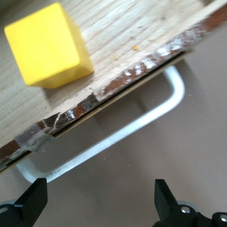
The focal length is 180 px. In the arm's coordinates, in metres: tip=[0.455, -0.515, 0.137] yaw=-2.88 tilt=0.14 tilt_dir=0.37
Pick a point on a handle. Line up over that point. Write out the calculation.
Handle: at (150, 116)
Where the gripper would land: (119, 143)
Error right in the picture ≈ 0.043 m
Error up in the picture ≈ 0.061 m
Picture right, in the arm's axes = (cos(yaw), sin(yaw)) = (cos(-2.88), sin(-2.88)) = (-0.966, -0.259)
Picture up, in the arm's axes = (-sin(yaw), cos(yaw)) = (0.259, -0.966)
Move = error right × picture right + error up × picture up = 0.043 × (-0.966, -0.259) + 0.061 × (0.259, -0.966) = (-0.026, -0.070) m
Goal = tip + move = (0.455, -0.515) + (-0.026, -0.070) = (0.429, -0.585) m
Distance to move = √((-0.026)² + (-0.070)²) = 0.075 m
Already lined up (within 0.02 m)? 0.075 ≥ 0.02, so no
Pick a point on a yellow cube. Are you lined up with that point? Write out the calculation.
Yellow cube: at (47, 44)
Where the gripper would land: (119, 143)
Error right in the picture ≈ -0.035 m
Error up in the picture ≈ 0.119 m
Picture right, in the arm's axes = (cos(yaw), sin(yaw)) = (cos(-2.88), sin(-2.88)) = (-0.966, -0.259)
Picture up, in the arm's axes = (-sin(yaw), cos(yaw)) = (0.259, -0.966)
Move = error right × picture right + error up × picture up = -0.035 × (-0.966, -0.259) + 0.119 × (0.259, -0.966) = (0.065, -0.106) m
Goal = tip + move = (0.455, -0.515) + (0.065, -0.106) = (0.520, -0.621) m
Distance to move = √(0.065² + (-0.106)²) = 0.124 m
Lined up (within 0.02 m)? 0.124 ≥ 0.02, so no
